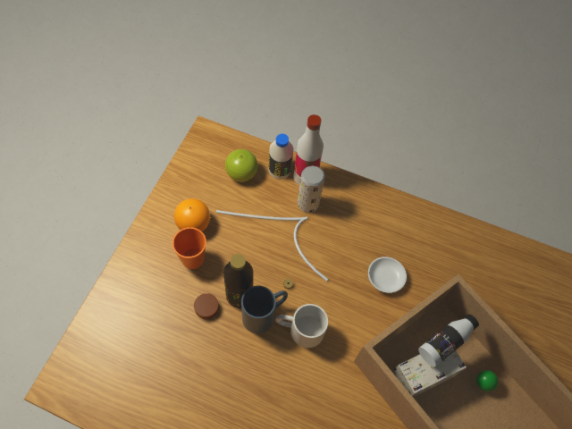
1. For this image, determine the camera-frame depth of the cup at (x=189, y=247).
4.4 ft
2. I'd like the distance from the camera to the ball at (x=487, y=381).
4.0 ft
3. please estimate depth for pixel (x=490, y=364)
4.2 ft
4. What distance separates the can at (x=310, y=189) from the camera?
4.3 ft
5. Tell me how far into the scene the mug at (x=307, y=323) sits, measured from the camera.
4.2 ft
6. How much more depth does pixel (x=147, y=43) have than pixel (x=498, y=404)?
4.0 ft
